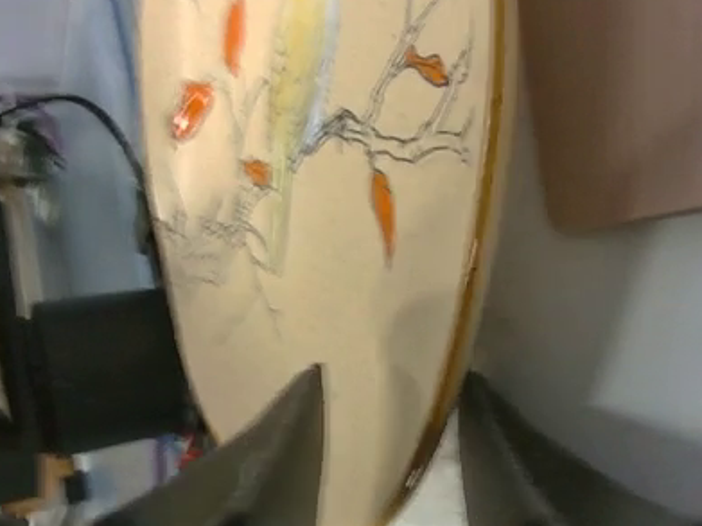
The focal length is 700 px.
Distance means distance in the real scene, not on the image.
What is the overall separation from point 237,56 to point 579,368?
0.482 ft

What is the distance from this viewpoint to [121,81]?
402mm

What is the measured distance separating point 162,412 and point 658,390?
0.215m

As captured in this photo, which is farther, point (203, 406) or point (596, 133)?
point (203, 406)

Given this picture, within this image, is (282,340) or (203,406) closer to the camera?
(282,340)

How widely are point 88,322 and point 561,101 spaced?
21.4 centimetres

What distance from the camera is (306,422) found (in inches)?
4.65

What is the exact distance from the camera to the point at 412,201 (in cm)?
14.5

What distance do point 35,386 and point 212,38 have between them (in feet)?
0.459

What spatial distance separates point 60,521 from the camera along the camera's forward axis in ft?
2.315

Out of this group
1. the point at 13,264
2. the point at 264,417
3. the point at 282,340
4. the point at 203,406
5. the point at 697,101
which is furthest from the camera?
the point at 13,264

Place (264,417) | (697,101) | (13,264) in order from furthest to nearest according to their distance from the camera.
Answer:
(13,264) → (264,417) → (697,101)

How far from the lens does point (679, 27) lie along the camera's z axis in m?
0.092

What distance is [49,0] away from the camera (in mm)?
528

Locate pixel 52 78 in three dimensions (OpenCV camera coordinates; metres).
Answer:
(-0.240, -0.149, 0.590)

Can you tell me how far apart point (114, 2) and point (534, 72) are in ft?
1.094

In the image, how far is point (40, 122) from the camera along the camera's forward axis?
591 mm

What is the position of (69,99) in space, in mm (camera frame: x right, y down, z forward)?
(-214, -124, 554)

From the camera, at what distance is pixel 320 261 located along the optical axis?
0.610 ft

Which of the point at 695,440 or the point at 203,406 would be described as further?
the point at 203,406

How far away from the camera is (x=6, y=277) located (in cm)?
61.3

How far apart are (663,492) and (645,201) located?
0.047 meters

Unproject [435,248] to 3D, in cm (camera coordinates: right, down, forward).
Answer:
(1.7, -0.3, 13.9)
